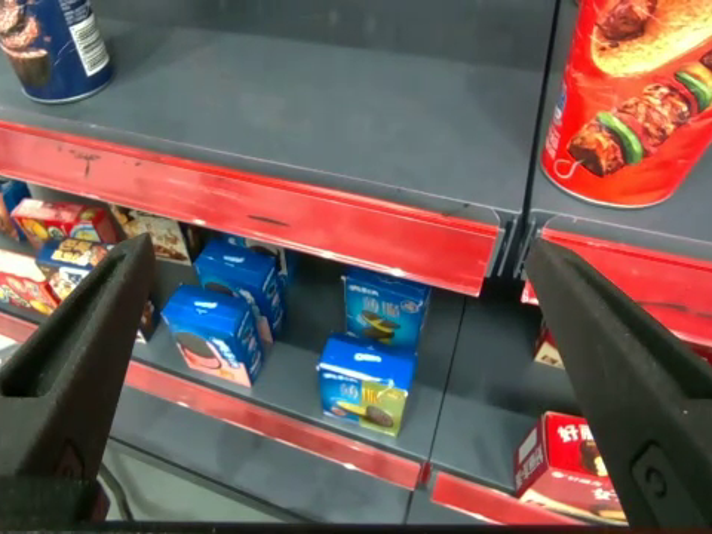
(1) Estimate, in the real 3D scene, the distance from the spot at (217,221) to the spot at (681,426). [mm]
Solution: 267
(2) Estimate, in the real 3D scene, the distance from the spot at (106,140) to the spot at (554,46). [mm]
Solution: 321
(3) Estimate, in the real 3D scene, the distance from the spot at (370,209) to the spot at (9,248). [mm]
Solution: 782
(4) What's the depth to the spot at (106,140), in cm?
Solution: 30.6
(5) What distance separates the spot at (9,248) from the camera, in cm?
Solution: 77.0
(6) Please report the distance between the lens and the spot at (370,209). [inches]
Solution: 10.4
